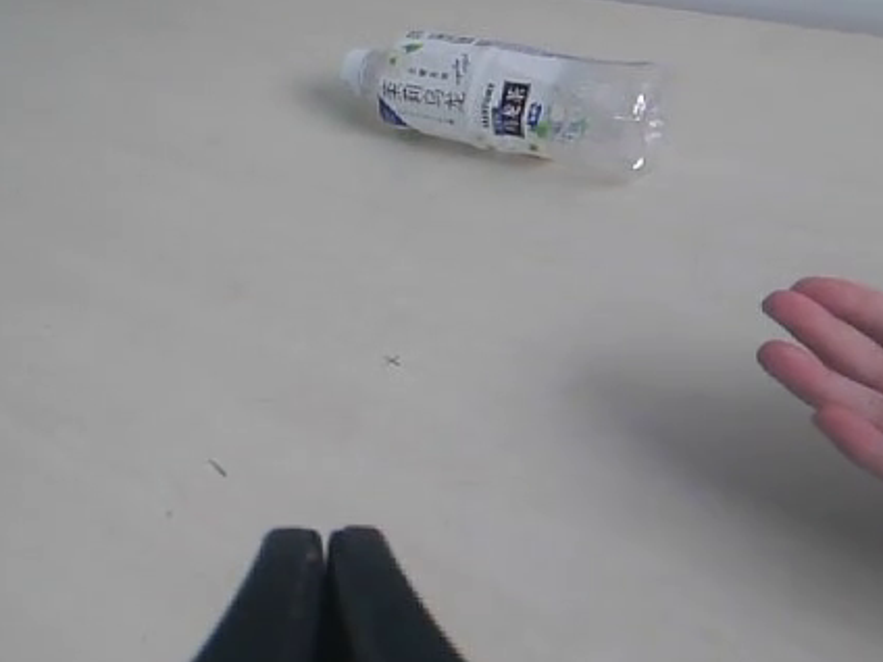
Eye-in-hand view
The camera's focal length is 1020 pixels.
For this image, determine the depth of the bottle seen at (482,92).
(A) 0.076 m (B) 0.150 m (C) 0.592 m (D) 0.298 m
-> C
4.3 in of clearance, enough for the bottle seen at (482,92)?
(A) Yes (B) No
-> A
